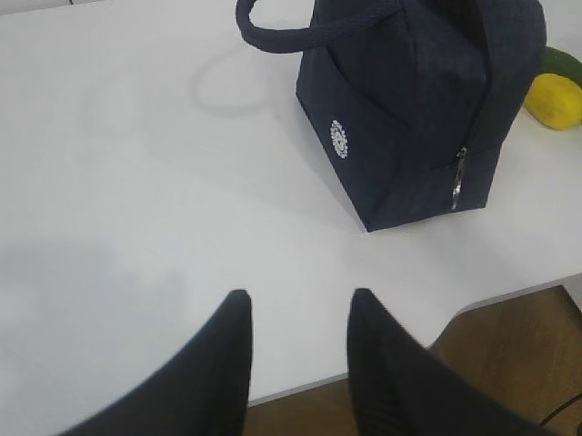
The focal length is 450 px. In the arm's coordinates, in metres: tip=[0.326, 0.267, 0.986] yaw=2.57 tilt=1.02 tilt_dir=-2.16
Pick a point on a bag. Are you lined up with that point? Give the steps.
Bag: at (413, 86)
Spot straight below the gripper: below the image
Error right in the image ≈ 0.078 m
Error up in the image ≈ 0.191 m
Image right, in the arm's axes = (cos(yaw), sin(yaw)) = (cos(2.57), sin(2.57)) = (-0.841, 0.541)
Image up, in the arm's axes = (-sin(yaw), cos(yaw)) = (-0.541, -0.841)
Move = error right × image right + error up × image up = 0.078 × (-0.841, 0.541) + 0.191 × (-0.541, -0.841) = (-0.169, -0.118) m
New position = tip + move = (0.326, 0.267) + (-0.169, -0.118) = (0.157, 0.149) m
Distance to move = √((-0.169)² + (-0.118)²) = 0.206 m
Lined up (within 0.02 m)? 0.206 ≥ 0.02, so no
